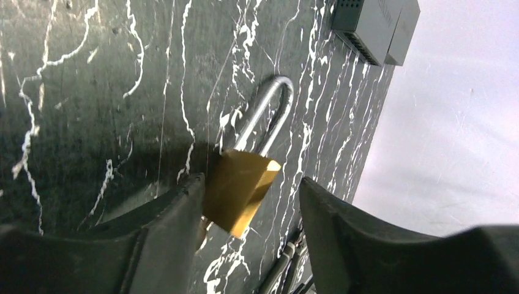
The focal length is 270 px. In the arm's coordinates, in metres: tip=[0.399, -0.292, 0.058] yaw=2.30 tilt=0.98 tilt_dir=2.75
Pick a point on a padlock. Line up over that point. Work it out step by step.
Padlock: at (240, 180)
Where the gripper would land: (250, 181)
Gap right in the picture ≈ 0.000 m
Gap up in the picture ≈ -0.004 m
Picture right, in the arm's axes = (cos(yaw), sin(yaw)) = (cos(2.30), sin(2.30)) = (-0.666, 0.746)
Picture up, in the arm's axes = (-sin(yaw), cos(yaw)) = (-0.746, -0.666)
Move = gap right · picture right + gap up · picture up = 0.000 · (-0.666, 0.746) + (-0.004) · (-0.746, -0.666) = (0.003, 0.003) m
Target = tip + move = (0.399, -0.292) + (0.003, 0.003) = (0.402, -0.289) m
Length of the move = √(0.003² + 0.003²) = 0.004 m
Lined up before the move (within 0.02 m)? 0.004 < 0.02, so yes
